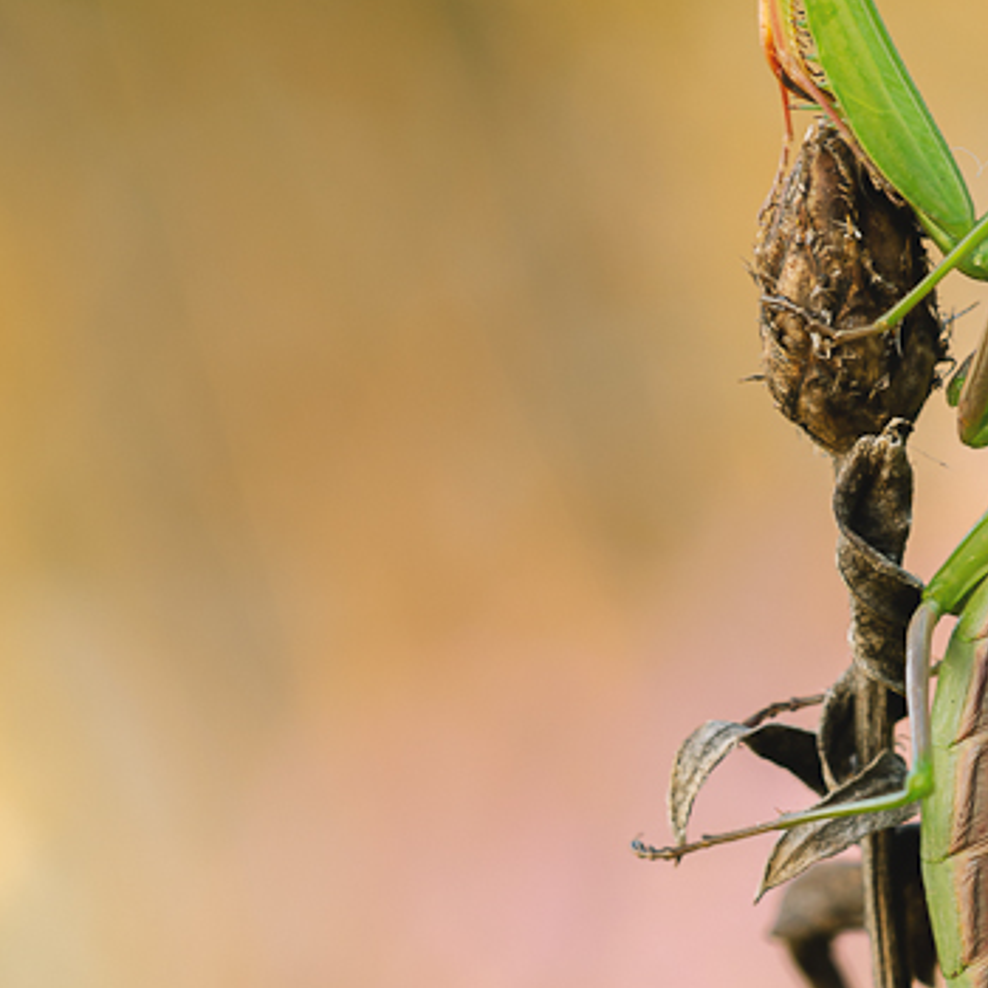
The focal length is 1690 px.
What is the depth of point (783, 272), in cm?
7.4
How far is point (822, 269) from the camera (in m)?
0.074
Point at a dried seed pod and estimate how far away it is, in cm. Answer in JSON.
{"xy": [842, 292], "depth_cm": 7.3}
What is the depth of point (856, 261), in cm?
7.4
